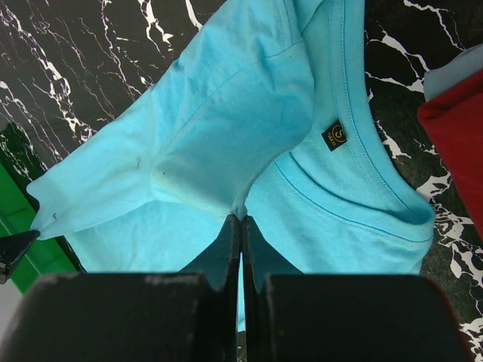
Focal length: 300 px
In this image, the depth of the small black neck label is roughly 221 millimeters.
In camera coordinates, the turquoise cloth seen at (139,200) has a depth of 382 millimeters.
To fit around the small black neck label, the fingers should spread 15 millimeters.
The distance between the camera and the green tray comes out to 598 millimeters.
